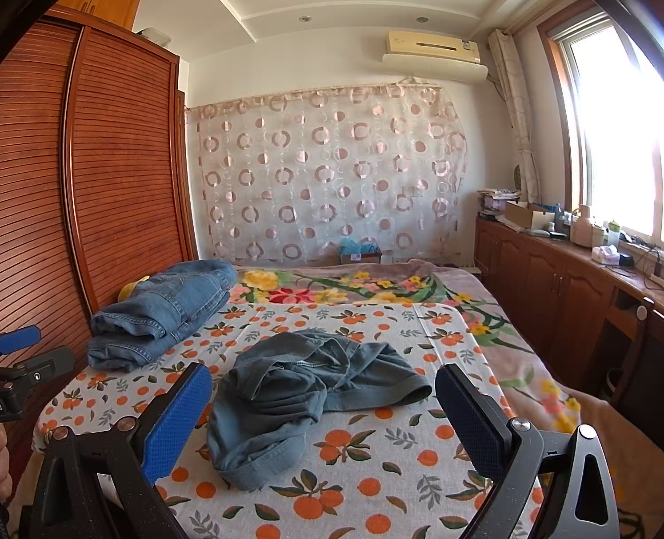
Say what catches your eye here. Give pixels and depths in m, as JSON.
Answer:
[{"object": "orange-print sheet", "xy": [370, 475], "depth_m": 0.194}]

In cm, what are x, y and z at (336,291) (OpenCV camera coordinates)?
(2.1, 9.8, 125.6)

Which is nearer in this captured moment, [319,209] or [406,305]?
[406,305]

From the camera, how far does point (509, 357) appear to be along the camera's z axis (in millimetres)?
693

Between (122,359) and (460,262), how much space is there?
2311mm

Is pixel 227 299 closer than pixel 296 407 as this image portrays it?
No

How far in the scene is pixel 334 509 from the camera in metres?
0.162

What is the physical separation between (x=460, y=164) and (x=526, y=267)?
39.48 inches

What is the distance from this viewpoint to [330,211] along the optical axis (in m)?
2.150

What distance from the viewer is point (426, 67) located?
1610 millimetres

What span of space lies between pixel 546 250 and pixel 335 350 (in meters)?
1.455

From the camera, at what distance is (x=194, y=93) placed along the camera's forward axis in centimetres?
190.8

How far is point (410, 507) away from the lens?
0.511ft

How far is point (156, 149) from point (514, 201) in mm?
2285

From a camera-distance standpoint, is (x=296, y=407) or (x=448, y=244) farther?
(x=448, y=244)

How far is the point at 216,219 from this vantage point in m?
2.209

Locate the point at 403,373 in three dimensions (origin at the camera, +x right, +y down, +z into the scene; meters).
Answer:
(0.088, 0.124, 0.308)

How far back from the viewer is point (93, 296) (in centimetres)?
70.3
